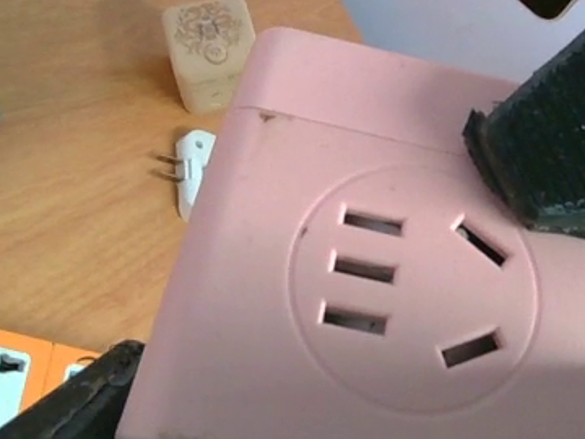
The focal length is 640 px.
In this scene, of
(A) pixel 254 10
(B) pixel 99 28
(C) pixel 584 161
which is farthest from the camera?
(A) pixel 254 10

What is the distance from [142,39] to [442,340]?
0.419 meters

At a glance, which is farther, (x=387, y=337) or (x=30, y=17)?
(x=30, y=17)

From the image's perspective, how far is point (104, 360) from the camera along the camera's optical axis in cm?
9.0

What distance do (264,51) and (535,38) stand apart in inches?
25.60

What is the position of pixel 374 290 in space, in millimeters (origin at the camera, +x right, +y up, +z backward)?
(10, -9, -81)

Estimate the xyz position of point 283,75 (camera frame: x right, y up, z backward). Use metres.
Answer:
(-0.001, 0.021, -0.093)

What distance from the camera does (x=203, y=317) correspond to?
0.263 ft

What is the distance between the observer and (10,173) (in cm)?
34.6

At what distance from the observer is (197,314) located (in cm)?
8.0

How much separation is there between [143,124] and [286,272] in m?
0.362

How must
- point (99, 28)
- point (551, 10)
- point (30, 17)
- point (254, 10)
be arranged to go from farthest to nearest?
point (254, 10)
point (99, 28)
point (30, 17)
point (551, 10)

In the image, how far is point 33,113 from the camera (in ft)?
1.210

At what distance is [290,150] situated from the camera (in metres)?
0.088

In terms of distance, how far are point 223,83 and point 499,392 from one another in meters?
0.371

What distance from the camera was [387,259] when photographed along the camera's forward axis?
0.271 feet

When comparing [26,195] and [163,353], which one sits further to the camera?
[26,195]

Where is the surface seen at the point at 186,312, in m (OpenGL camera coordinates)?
(-0.013, -0.011, -0.081)

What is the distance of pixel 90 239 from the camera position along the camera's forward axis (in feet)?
1.198

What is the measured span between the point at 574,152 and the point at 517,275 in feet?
0.058

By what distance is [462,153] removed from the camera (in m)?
0.088

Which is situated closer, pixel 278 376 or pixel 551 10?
pixel 278 376
